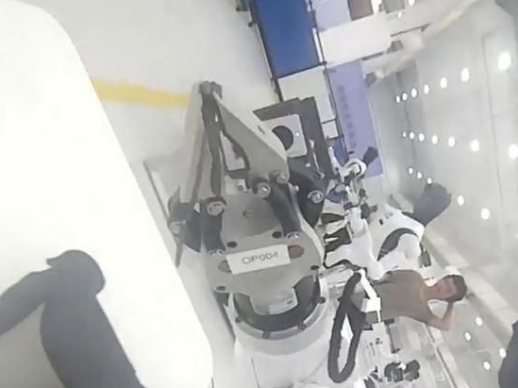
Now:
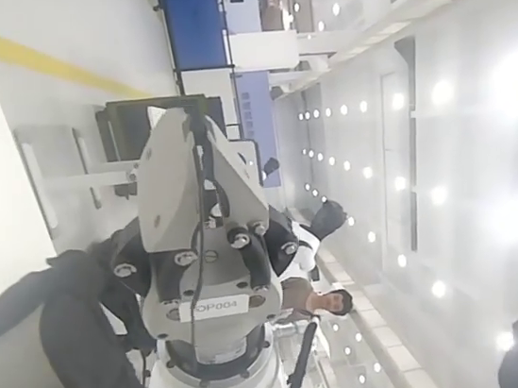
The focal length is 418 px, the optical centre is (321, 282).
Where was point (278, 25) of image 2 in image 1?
[367, 11]
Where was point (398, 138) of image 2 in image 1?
[508, 102]
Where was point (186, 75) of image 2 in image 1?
[282, 81]
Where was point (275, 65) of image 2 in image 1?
[368, 52]
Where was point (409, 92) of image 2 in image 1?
[516, 49]
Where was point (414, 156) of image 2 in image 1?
out of view
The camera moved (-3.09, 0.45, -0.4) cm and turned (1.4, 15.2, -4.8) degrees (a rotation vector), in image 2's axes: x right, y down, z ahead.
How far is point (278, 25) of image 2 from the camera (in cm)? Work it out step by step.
In image 1: (367, 11)
Lens distortion: small
Corrected for the turn = (367, 11) rotated by (-1.4, -15.2, 4.8) degrees = (278, 26)
Parallax in y = 26 - 25 = 1 px, too small to triangulate
Depth by eye ~ 598.8 cm
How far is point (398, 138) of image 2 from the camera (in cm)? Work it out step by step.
In image 1: (508, 102)
Lens distortion: small
Corrected for the turn = (508, 102) rotated by (-1.4, -15.2, 4.8) degrees = (398, 138)
Parallax in x = 398 - 398 = 0 px, too small to triangulate
Depth by eye ~ 675.0 cm
